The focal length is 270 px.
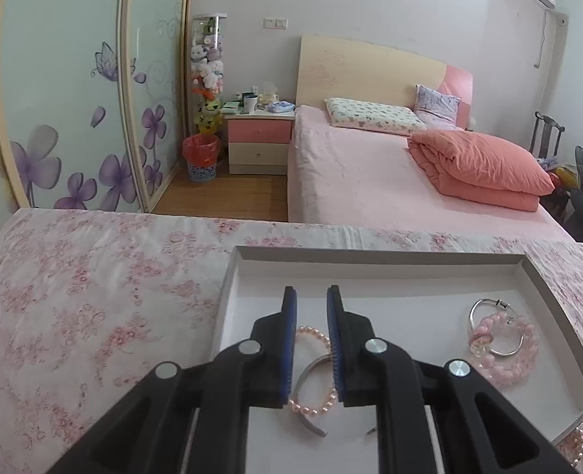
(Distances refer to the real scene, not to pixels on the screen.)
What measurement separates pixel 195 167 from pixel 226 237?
1.630 metres

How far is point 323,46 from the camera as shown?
1.587 meters

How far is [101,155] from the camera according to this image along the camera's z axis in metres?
0.981

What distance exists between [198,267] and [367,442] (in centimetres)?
20.3

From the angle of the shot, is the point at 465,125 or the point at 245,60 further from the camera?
the point at 465,125

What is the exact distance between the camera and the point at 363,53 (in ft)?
5.266

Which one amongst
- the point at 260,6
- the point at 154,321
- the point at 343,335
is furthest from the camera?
the point at 260,6

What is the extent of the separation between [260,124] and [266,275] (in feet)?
5.410

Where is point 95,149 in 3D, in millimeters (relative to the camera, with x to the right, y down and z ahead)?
(-875, -372, 928)

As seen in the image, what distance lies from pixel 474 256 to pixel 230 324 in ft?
0.783

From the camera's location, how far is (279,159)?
6.010 feet

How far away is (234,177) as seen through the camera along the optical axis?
1876 mm

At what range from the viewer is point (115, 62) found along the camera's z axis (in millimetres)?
886

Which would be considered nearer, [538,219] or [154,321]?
[154,321]

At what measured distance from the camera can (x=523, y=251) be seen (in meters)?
0.289

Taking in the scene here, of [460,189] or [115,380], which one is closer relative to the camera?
[115,380]

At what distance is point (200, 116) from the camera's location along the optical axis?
1.751 meters

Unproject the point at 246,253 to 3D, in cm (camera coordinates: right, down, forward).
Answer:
(-3.7, 1.3, 22.3)

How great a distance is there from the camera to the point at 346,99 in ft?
5.685

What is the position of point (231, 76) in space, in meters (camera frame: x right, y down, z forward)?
(-0.474, -1.197, 1.758)

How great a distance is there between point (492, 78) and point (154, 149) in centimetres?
280.1

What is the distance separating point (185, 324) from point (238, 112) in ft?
5.703

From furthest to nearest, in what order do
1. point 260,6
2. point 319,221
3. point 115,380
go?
point 260,6 > point 319,221 > point 115,380
